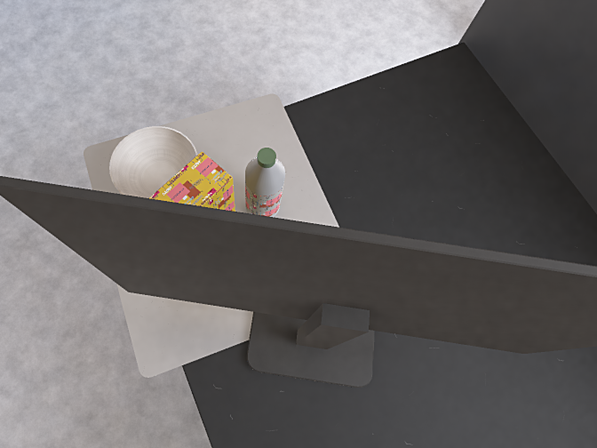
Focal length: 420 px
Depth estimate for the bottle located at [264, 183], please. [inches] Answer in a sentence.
From where the picture was taken, the bottle located at [264, 183] is about 27.1 inches away.
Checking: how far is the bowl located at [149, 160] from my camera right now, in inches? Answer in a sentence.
The bowl located at [149, 160] lies at roughly 32.8 inches from the camera.
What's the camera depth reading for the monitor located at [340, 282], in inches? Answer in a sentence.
In this image, the depth of the monitor located at [340, 282] is roughly 15.8 inches.
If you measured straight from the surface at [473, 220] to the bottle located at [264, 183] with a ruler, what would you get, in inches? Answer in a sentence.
The actual distance between the surface at [473, 220] and the bottle located at [264, 183] is close to 17.7 inches.
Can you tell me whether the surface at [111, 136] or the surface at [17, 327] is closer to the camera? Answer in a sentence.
Of the surface at [111, 136] and the surface at [17, 327], the one in front from the camera's view is the surface at [17, 327].
